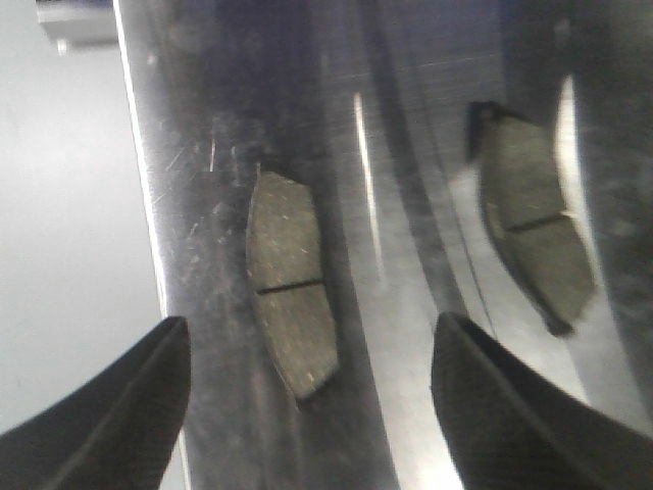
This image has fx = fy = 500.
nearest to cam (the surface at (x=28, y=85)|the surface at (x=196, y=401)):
surface at (x=196, y=401)
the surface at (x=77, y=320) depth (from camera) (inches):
36.4
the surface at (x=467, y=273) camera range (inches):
9.6
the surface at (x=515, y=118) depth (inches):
9.8
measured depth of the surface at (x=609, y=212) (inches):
10.0
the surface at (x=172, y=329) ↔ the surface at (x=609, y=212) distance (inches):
9.1
